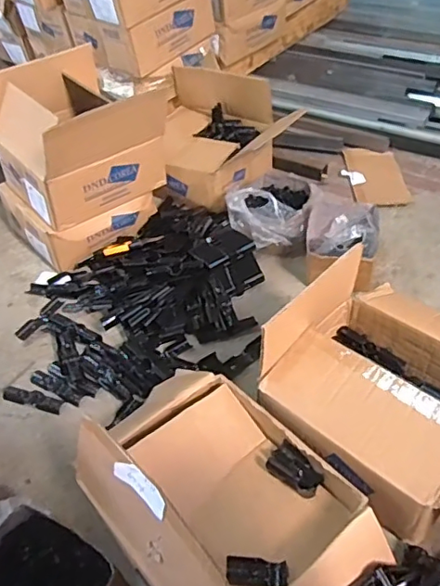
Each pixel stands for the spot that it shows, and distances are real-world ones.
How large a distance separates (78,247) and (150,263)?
190mm

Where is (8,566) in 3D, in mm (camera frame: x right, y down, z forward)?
(-307, 398, 789)

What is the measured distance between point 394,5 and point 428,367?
1.955 m

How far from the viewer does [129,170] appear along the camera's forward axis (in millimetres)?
1277

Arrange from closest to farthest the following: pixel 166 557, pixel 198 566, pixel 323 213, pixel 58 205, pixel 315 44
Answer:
pixel 198 566 < pixel 166 557 < pixel 58 205 < pixel 323 213 < pixel 315 44

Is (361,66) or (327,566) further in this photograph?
(361,66)

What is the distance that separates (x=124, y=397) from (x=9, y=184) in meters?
0.651

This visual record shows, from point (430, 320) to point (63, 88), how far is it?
38.96 inches

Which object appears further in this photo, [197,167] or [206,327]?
[197,167]

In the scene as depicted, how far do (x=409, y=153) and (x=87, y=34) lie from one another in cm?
95.7

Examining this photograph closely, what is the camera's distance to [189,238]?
50.87 inches

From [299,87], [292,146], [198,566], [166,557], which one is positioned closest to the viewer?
[198,566]

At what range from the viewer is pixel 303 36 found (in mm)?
2034

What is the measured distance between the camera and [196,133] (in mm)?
1496

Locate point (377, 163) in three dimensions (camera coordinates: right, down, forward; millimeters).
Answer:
(443, -365, 1566)

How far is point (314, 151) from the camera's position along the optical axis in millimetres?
1603

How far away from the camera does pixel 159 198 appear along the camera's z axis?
1.506 m

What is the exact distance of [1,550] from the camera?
31.51 inches

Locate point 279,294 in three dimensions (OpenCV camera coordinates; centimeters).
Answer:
(13.2, 0.3, 122.1)

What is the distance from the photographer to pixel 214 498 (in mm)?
827

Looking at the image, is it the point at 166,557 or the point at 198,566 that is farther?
the point at 166,557

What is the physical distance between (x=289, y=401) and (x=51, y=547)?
421mm

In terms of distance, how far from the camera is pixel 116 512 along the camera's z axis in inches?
28.91
